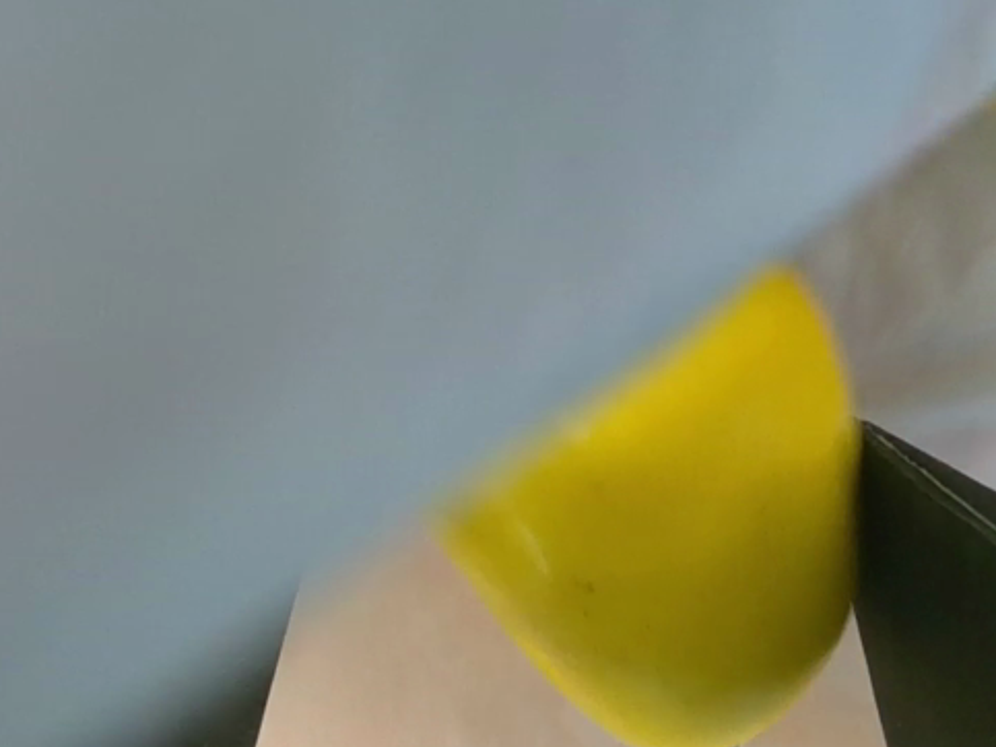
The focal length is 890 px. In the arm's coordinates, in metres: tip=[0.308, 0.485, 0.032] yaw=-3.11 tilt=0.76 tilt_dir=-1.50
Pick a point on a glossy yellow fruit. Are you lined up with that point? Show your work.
Glossy yellow fruit: at (675, 545)
Spot straight below the gripper: (568, 437)
Offset right in the image ~ 0.015 m
Offset up in the image ~ -0.004 m
Image right, in the arm's axes = (cos(yaw), sin(yaw)) = (cos(-3.11), sin(-3.11)) = (-1.000, -0.032)
Image up, in the arm's axes = (-sin(yaw), cos(yaw)) = (0.032, -1.000)
Move = offset right * image right + offset up * image up = 0.015 * (-1.000, -0.032) + (-0.004) * (0.032, -1.000) = (-0.015, 0.004) m
Target = tip + move = (0.308, 0.485) + (-0.015, 0.004) = (0.293, 0.489) m
Length of the move = sqrt((-0.015)**2 + 0.004**2) = 0.016 m
Lined up (within 0.02 m)? 0.016 < 0.02, so yes
